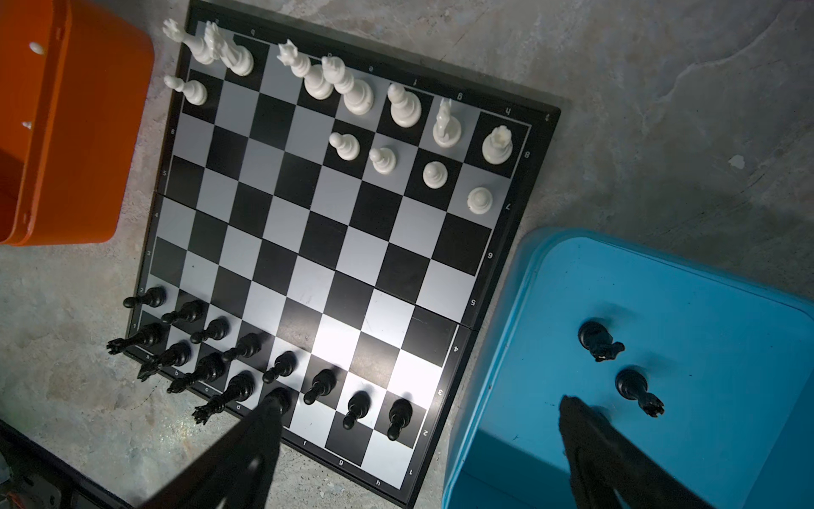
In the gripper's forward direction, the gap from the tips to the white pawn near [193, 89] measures 178 mm.
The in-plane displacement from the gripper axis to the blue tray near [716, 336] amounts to 189 mm to the right and 38 mm down.
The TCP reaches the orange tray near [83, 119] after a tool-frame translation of 251 mm to the left, 73 mm up and 176 mm forward.
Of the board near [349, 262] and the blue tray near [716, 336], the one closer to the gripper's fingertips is the board.
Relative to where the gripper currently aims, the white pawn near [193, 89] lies 163 mm to the left and 92 mm up.
